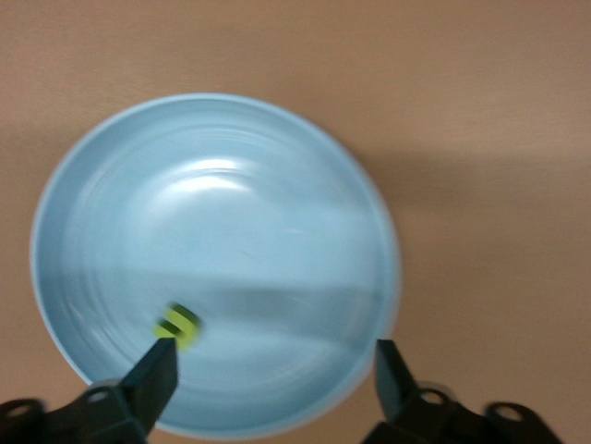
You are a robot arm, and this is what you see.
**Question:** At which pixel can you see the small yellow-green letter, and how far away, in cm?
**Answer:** column 176, row 326, 22.2 centimeters

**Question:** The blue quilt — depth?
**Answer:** This photo doesn't show any blue quilt.

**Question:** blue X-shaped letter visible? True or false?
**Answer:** false

